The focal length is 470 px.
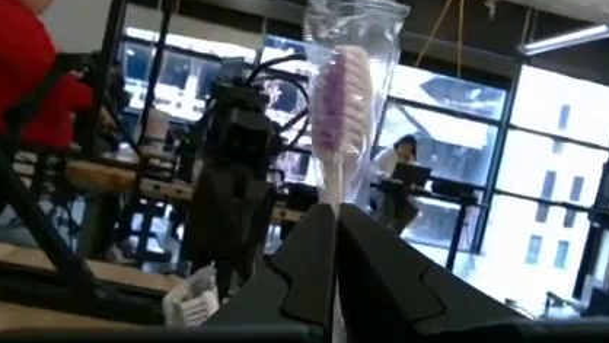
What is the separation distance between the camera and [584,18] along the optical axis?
15.073 feet

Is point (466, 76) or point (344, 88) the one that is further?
point (466, 76)

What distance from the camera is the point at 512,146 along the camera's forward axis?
15.503 ft

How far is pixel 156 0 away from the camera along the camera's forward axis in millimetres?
3710

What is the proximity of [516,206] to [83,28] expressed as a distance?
421.5 cm

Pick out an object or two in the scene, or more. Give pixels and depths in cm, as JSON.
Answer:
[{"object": "wrapped toothbrush", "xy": [340, 108], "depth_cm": 11.5}]

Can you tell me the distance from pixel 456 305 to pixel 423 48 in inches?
190.23

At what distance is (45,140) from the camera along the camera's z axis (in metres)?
1.708

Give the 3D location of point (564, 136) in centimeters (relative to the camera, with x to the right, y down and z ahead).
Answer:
(258.9, -35.0, 472.4)

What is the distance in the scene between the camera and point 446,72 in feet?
15.146

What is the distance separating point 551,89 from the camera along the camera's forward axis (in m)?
4.682

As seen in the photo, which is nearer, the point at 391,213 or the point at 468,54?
the point at 391,213

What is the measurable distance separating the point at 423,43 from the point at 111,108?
350.7cm

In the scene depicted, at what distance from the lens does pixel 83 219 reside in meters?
1.611

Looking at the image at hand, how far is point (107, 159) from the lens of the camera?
5.565 feet

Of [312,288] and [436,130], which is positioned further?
[436,130]

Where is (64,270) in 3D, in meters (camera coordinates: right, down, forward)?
(-0.284, 0.117, 0.562)

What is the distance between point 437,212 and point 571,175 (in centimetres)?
146.5
